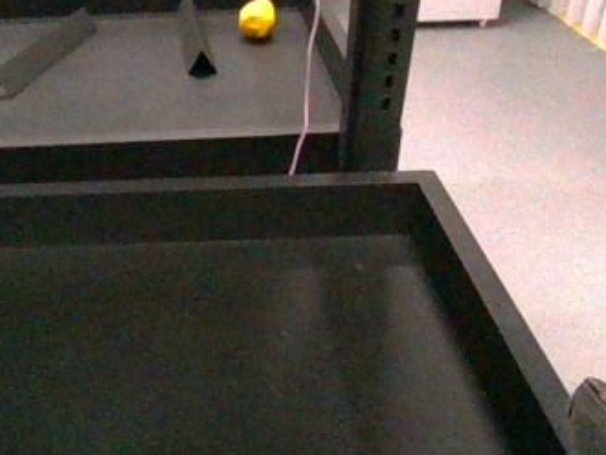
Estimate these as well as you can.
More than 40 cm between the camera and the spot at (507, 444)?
yes
